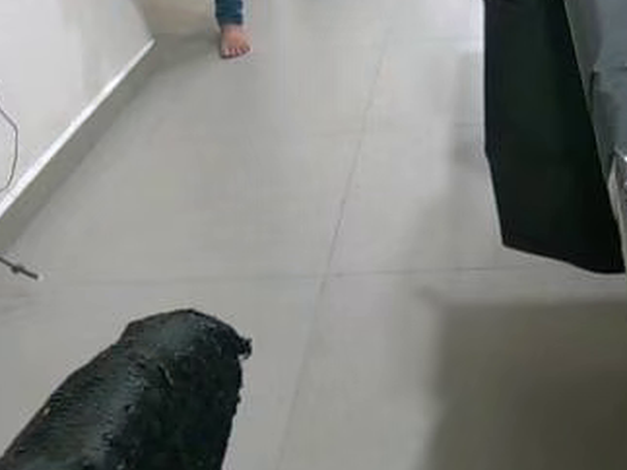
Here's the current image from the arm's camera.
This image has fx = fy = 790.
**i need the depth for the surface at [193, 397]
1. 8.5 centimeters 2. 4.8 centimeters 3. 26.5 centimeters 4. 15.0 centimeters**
1

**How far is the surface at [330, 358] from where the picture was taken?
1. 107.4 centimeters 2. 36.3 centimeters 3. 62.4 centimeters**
1

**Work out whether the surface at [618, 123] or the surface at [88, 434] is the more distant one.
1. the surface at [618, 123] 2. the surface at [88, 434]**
1

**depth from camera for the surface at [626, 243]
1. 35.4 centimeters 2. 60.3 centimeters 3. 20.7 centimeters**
3

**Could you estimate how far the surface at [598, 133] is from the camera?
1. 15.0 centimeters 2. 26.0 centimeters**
2

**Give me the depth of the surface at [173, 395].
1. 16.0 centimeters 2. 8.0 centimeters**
2

